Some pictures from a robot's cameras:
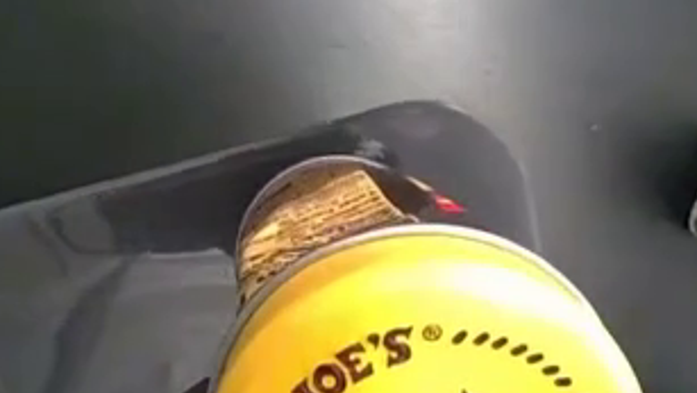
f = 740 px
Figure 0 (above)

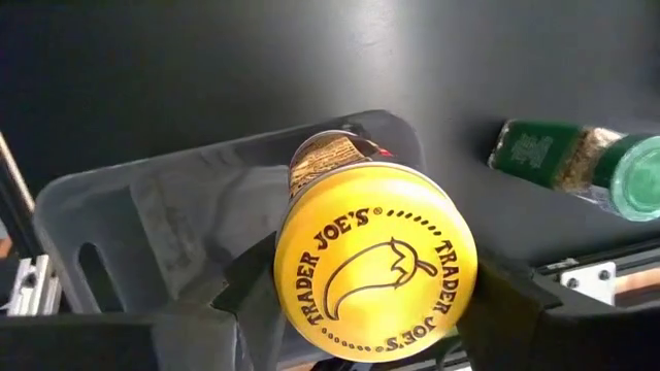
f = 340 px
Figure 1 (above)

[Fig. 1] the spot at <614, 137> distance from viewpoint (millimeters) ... 181
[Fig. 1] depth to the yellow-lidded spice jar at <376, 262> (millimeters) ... 75
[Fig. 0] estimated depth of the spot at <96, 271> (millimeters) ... 224
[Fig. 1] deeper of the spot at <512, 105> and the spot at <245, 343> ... spot at <512, 105>
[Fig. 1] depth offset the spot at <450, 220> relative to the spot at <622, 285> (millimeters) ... -232
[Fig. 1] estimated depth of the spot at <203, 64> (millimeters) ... 225
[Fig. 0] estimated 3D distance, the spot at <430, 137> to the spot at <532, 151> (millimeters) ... 35
